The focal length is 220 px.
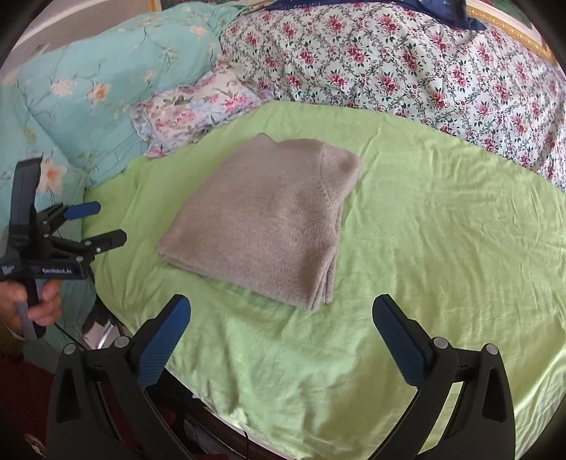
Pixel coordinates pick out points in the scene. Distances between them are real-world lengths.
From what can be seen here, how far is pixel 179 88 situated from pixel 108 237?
0.628 metres

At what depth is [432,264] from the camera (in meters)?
0.237

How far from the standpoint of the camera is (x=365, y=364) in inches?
7.23

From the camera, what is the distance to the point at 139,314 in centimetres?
25.0

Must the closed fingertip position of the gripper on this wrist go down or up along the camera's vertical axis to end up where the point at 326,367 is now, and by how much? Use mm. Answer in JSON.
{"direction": "down", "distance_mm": 95}

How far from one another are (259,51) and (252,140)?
41.1 centimetres

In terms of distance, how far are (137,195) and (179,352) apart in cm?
38.4

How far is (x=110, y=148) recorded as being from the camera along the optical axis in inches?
17.82

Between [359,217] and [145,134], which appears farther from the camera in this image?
[145,134]

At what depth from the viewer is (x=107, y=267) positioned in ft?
0.999

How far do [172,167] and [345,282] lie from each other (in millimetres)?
496

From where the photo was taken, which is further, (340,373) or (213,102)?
(213,102)

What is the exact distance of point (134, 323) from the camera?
248mm

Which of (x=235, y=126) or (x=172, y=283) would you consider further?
(x=235, y=126)

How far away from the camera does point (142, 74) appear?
0.411 metres

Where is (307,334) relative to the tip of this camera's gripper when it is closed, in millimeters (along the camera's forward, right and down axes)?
(81, 26, 67)

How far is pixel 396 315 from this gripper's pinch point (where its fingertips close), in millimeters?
68

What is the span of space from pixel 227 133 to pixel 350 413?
0.652m

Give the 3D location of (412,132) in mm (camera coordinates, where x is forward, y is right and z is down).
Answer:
(430, 327, -255)

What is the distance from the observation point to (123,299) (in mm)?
270

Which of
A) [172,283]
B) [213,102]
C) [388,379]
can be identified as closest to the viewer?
[388,379]

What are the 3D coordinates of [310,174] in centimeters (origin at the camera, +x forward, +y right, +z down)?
(29.3, 4.1, -8.4)

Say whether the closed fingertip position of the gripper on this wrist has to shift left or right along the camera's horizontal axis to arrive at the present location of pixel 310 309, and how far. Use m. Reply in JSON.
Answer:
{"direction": "right", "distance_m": 0.028}

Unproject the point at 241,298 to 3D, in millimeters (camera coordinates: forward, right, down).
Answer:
(248, -46, 74)

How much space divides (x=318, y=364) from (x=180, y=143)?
65.5cm

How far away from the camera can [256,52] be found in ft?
1.759

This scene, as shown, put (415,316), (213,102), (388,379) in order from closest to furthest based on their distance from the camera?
(388,379)
(415,316)
(213,102)
